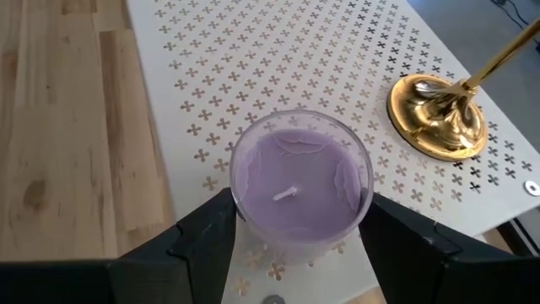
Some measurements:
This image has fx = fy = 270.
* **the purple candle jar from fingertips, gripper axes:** 0.1 cm left / 1.2 cm up / 0.2 cm back.
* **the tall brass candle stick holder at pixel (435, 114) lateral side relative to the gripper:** Right.
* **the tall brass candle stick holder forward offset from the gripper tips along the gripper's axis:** 6.8 cm.
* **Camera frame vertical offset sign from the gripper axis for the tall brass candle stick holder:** Up.
